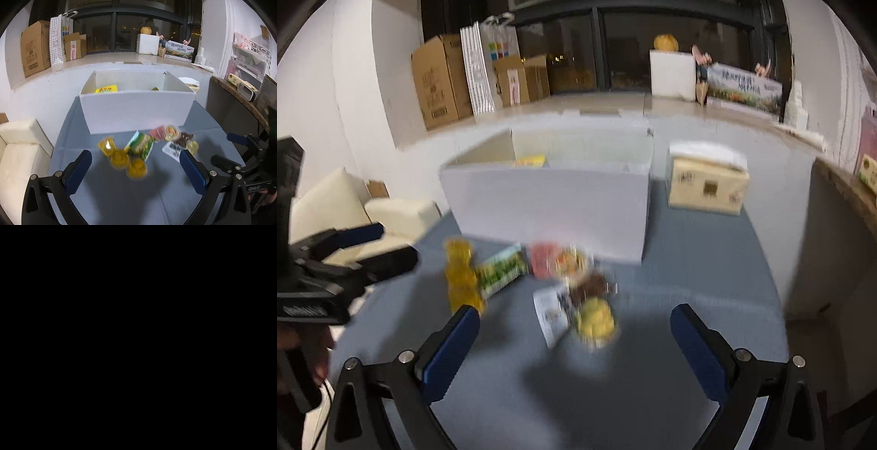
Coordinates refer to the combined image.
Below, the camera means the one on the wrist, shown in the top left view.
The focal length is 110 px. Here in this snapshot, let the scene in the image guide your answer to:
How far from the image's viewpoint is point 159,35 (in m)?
0.771

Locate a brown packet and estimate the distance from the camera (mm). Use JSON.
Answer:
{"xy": [184, 138], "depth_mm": 245}

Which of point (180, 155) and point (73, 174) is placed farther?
point (180, 155)

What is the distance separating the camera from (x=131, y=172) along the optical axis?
7.35 inches

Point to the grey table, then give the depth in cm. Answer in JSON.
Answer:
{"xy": [121, 199], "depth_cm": 15.3}

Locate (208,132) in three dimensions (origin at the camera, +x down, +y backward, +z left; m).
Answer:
(0.042, -0.299, -0.243)

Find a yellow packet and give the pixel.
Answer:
[106,90]

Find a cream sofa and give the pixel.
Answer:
(19, 152)

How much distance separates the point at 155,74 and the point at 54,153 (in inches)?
16.97

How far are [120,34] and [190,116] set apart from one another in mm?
901

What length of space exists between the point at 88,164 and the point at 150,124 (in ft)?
0.683

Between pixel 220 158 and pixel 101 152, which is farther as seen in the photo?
pixel 101 152

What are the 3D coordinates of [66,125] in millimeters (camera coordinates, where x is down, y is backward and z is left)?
(18, -278, 218)

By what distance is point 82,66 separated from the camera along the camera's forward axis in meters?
0.388

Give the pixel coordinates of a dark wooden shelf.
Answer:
(242, 97)

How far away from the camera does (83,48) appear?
588 millimetres

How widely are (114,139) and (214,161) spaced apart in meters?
0.222

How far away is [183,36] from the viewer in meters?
0.770

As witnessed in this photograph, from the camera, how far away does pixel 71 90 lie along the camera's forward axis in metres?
0.441

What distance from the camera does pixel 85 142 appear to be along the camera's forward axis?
0.794 feet

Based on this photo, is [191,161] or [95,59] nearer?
[191,161]

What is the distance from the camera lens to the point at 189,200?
148mm

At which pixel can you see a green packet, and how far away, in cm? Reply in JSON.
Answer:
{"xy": [141, 147], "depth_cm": 21.7}
